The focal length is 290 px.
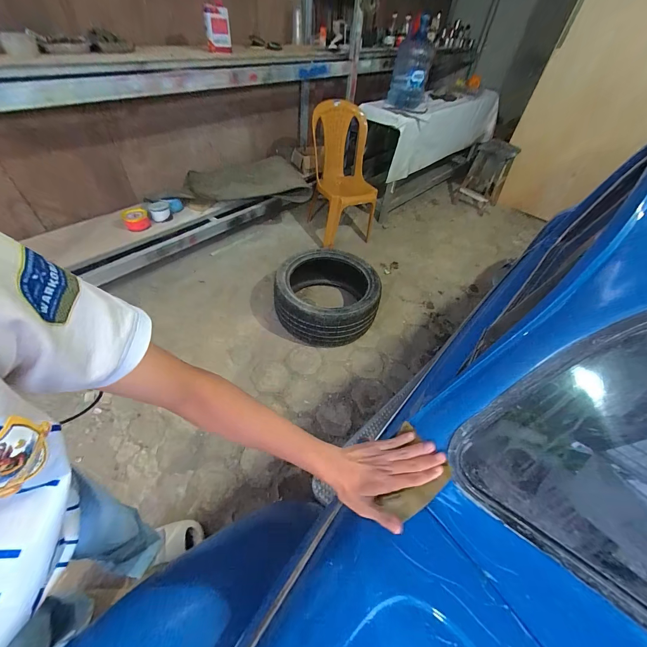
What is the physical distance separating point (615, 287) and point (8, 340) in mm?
568

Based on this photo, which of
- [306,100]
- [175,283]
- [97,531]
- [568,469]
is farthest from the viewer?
[306,100]

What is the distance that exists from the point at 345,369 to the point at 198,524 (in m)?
0.907

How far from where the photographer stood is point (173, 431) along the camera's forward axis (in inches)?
51.19

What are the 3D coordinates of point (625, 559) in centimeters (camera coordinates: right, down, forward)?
(36.0, 28.1, 34.9)

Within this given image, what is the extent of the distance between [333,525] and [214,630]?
1.171ft

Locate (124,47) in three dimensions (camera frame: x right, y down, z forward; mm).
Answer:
(-981, -1360, 1445)

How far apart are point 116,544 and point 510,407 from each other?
0.909 m

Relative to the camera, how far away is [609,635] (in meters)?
0.324

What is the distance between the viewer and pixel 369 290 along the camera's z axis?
65.22 inches

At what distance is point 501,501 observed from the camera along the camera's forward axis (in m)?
0.406

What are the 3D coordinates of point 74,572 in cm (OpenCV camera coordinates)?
(-89.1, 89.3, 105.1)

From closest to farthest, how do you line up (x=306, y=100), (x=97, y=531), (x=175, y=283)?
(x=97, y=531) < (x=175, y=283) < (x=306, y=100)

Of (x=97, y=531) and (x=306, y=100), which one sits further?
(x=306, y=100)

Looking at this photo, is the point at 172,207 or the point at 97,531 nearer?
the point at 97,531

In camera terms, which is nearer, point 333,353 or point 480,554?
point 480,554

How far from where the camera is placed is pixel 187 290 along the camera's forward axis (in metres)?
2.041

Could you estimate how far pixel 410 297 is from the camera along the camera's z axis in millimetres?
2014

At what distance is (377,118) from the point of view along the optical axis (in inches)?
88.53

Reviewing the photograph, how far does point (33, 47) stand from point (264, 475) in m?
2.076

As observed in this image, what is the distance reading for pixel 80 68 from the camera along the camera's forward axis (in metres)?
1.303

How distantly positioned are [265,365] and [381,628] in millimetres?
1268

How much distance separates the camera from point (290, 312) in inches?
61.77
